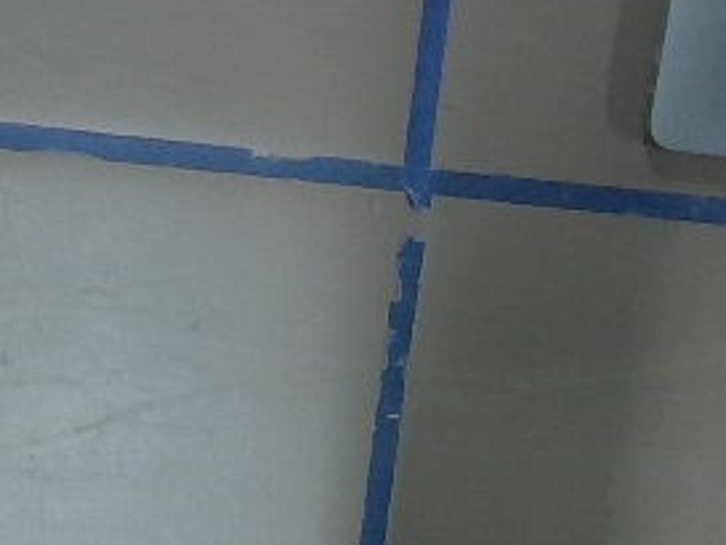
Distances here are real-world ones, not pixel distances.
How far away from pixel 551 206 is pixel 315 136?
0.091m

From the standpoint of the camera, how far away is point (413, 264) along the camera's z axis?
1.534 ft

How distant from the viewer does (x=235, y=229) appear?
1.522ft

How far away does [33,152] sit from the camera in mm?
459

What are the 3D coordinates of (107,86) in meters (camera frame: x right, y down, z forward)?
(-0.094, -0.068, 0.458)

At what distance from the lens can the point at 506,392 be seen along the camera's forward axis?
0.473 m

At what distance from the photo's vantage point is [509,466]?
475 millimetres

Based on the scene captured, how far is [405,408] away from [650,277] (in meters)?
0.102

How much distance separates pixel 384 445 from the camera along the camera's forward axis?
1.550 feet

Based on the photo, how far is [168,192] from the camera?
0.462 metres

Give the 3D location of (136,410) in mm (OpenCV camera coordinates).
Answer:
(-87, 53, 467)

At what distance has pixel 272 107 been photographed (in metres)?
0.462

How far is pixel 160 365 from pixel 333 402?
68mm

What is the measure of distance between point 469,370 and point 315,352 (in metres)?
0.059

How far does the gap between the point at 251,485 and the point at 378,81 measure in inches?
6.26

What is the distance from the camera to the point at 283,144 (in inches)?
18.22

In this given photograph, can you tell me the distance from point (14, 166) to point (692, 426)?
0.274 meters

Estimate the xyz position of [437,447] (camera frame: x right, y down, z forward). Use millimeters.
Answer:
(29, 67, 473)
